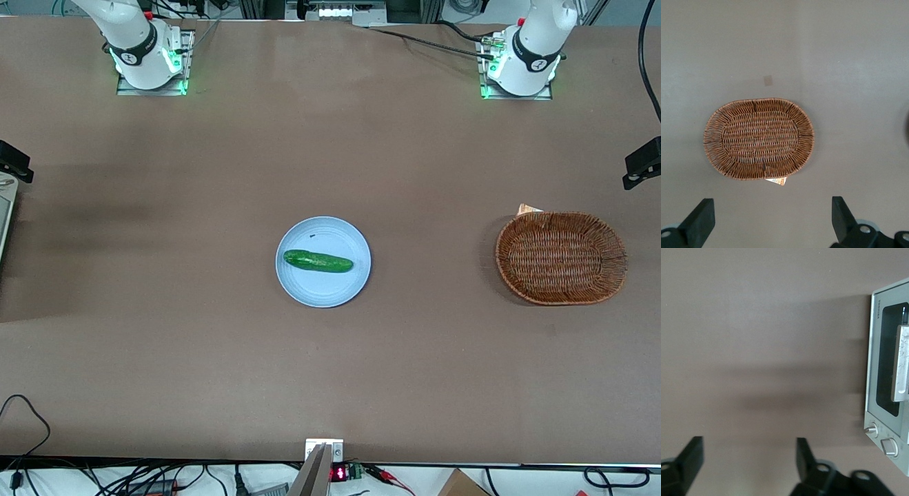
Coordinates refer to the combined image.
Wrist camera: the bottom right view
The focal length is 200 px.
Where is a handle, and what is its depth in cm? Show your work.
Location: (904, 364)
Edges: (899, 401), (907, 324)
Size in the image = sqrt((907 - 899)^2 + (401 - 324)^2) = 77 px
Real size ≈ 13.4 cm
Depth = focal length * real size / size in the image = 200 * 13.4 / 77 = 34.8 cm
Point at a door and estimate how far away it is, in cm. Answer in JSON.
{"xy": [887, 359], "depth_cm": 42.1}
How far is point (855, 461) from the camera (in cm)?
59.2
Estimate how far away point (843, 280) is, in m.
0.492
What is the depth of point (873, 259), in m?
0.483
